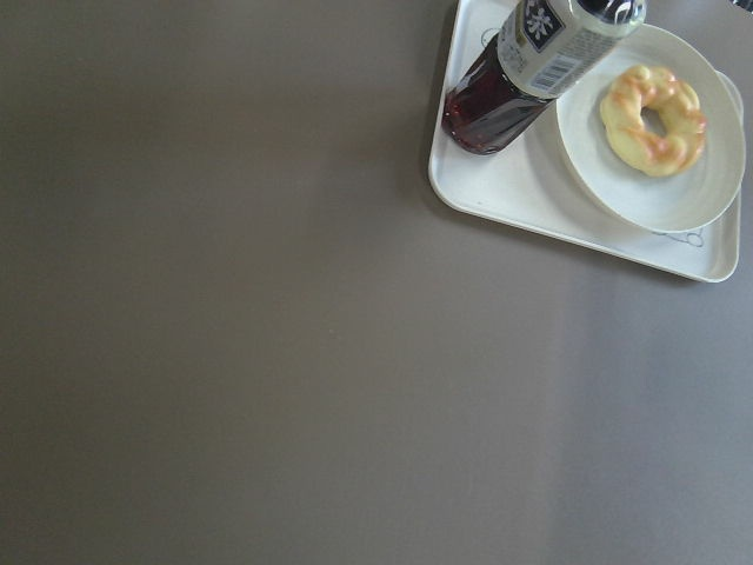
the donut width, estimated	10.2 cm.
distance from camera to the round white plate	49.5 cm.
